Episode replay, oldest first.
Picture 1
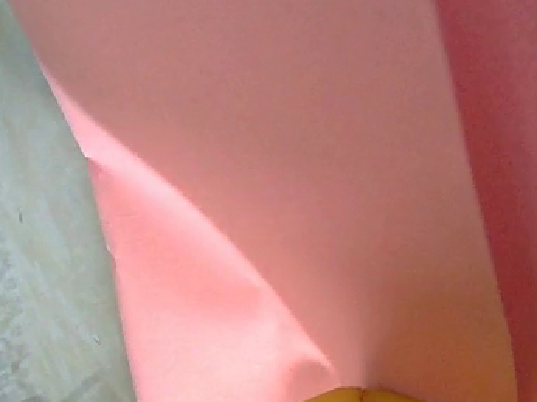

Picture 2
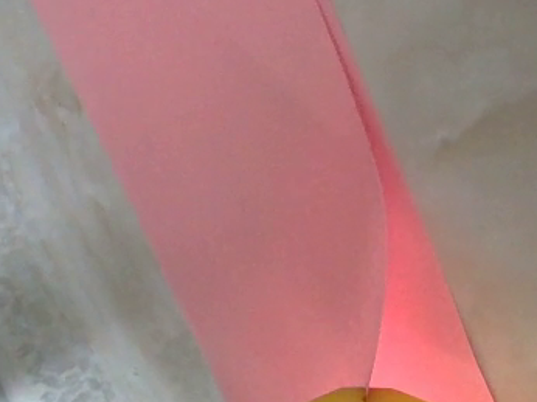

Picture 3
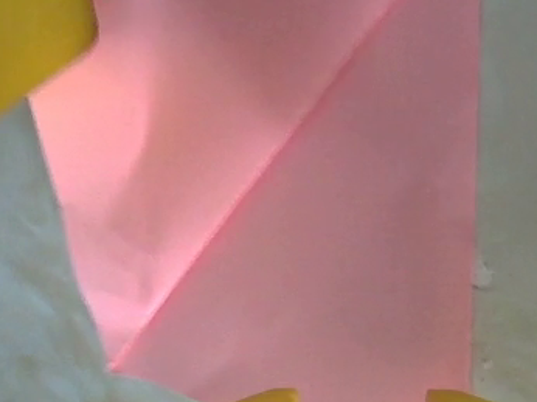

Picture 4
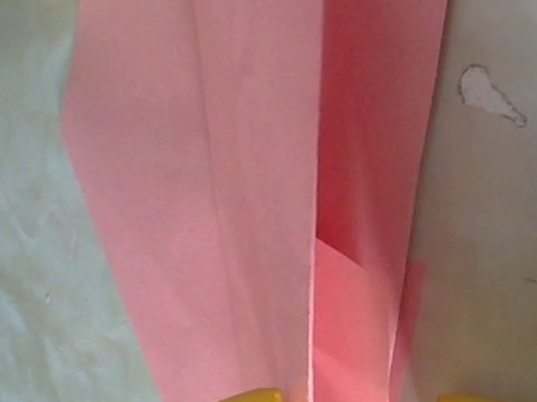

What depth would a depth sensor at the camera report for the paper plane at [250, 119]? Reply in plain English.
The depth is 11.2 centimeters.
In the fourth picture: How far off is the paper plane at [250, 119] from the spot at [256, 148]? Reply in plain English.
About 0.5 centimeters.
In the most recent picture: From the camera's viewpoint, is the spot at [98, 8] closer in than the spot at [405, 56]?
Nope
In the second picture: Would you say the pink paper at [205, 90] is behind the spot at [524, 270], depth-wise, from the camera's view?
Yep
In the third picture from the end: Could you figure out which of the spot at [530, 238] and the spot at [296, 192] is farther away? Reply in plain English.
The spot at [296, 192] is the more distant one.
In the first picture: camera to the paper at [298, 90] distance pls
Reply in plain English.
Its depth is about 8.3 centimeters.
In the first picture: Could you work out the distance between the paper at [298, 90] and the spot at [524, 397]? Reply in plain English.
Estimated: 4.8 centimeters.
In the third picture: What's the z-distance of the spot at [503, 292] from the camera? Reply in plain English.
Roughly 9.6 centimeters.
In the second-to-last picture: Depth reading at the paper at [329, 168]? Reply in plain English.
Somewhere near 11.5 centimeters.
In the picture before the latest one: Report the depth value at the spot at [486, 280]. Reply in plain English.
About 9.8 centimeters from the camera.
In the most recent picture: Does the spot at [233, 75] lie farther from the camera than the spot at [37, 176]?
Nope
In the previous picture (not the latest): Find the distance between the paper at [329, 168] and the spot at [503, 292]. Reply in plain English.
I'd say 3.9 centimeters.
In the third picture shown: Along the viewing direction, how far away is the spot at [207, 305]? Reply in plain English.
Looks like 14.3 centimeters.
